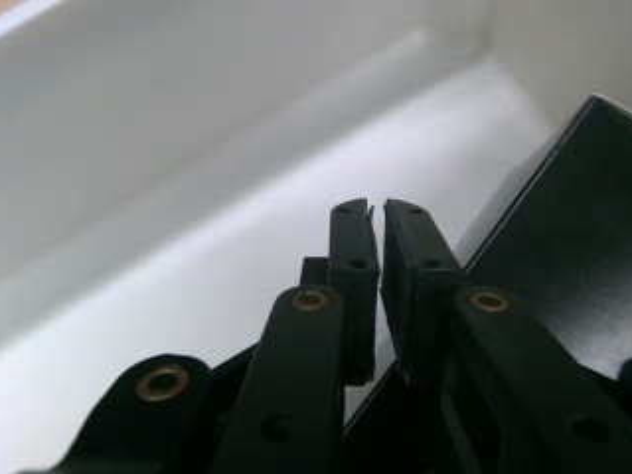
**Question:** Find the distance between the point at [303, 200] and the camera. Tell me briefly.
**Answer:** It's roughly 16.4 cm from the lens.

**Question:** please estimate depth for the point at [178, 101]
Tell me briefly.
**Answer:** Depth: 14.3 cm.

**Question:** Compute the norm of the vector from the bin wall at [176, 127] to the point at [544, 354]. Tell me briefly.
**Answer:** approx 13.4 cm

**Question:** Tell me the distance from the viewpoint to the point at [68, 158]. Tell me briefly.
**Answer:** It's roughly 14.2 cm from the lens.

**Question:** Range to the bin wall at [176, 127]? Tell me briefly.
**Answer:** About 15.2 cm.

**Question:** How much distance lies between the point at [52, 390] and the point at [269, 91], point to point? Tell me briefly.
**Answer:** About 13.6 cm.

